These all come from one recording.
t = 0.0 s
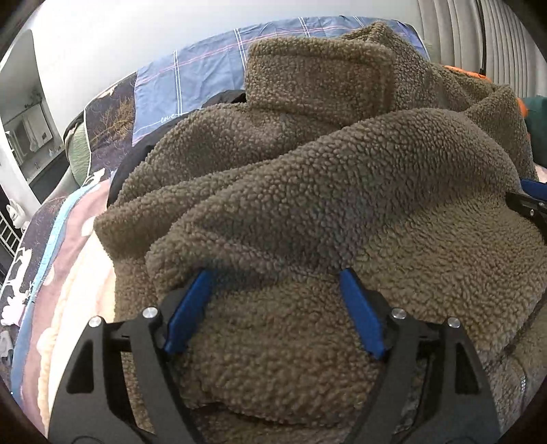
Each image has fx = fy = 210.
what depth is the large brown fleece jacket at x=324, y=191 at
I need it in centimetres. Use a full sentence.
The large brown fleece jacket at x=324, y=191 lies at roughly 10.0cm from the camera.
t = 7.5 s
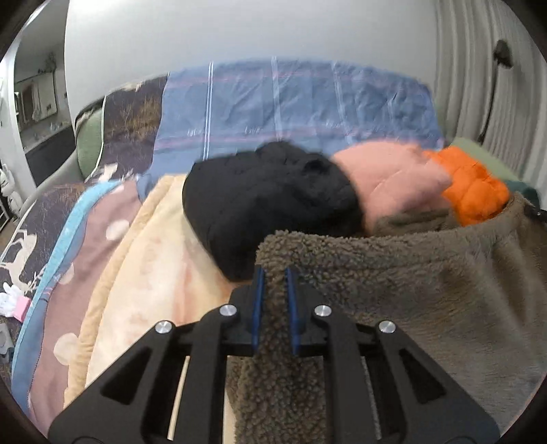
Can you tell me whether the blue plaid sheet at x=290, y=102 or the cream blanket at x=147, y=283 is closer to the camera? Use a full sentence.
Of the blue plaid sheet at x=290, y=102 and the cream blanket at x=147, y=283, the shallower in depth is the cream blanket.
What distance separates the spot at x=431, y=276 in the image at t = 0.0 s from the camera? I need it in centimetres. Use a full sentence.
The camera depth at the spot at x=431, y=276 in the image at t = 0.0 s is 8.4cm.
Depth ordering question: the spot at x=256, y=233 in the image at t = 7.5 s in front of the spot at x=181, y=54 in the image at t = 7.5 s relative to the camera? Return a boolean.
true
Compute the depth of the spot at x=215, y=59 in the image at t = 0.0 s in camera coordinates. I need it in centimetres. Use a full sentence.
The picture puts the spot at x=215, y=59 in the image at t = 0.0 s at a depth of 69.6cm.
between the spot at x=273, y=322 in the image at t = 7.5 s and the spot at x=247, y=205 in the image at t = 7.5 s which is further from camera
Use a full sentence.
Comparing the spot at x=247, y=205 in the image at t = 7.5 s and the spot at x=273, y=322 in the image at t = 7.5 s, the more distant object is the spot at x=247, y=205 in the image at t = 7.5 s.
